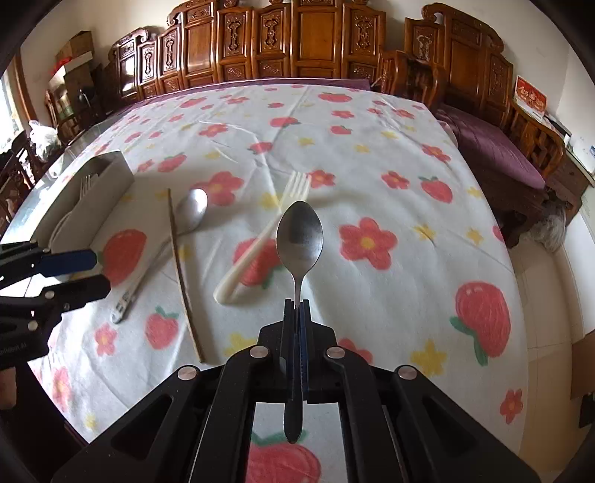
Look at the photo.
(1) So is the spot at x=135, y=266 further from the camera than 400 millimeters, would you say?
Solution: no
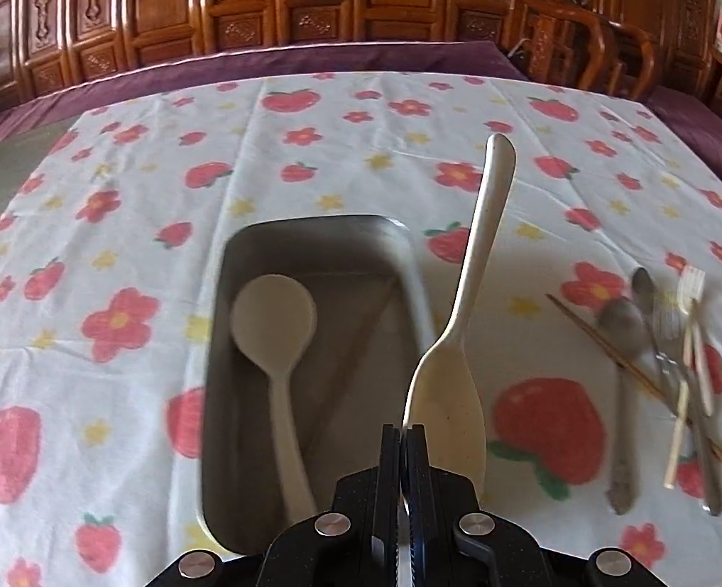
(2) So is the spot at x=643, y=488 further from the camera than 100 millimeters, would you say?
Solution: yes
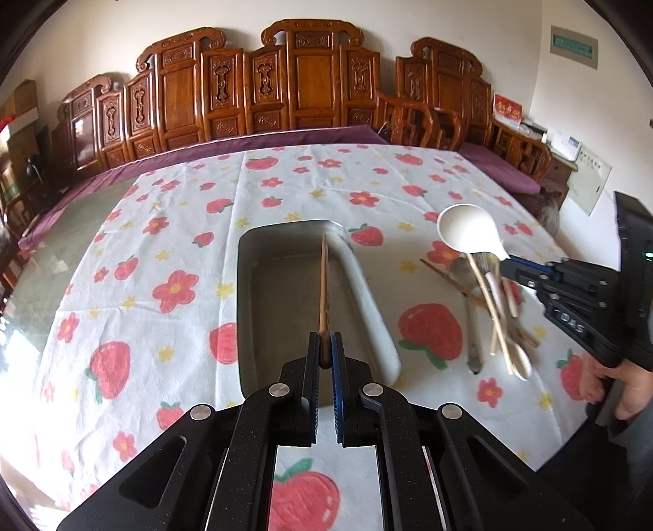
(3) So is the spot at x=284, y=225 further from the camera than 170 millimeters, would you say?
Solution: yes
